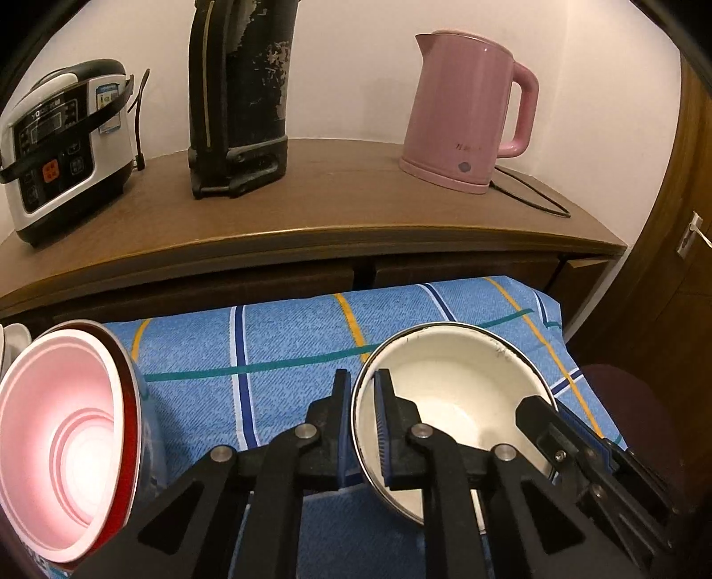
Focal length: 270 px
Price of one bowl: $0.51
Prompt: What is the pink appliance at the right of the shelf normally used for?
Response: It is normally used for boiling water.

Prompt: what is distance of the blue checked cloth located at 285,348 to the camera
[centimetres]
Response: Around 16.9 cm

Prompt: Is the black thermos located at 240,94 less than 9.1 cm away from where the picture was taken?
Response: Nope

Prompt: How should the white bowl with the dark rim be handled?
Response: Grip it gently by the rim and keep it steady so that it doesn't slip or get chipped.

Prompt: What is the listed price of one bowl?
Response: $0.51

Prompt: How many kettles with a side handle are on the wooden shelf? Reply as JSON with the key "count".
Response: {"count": 1}

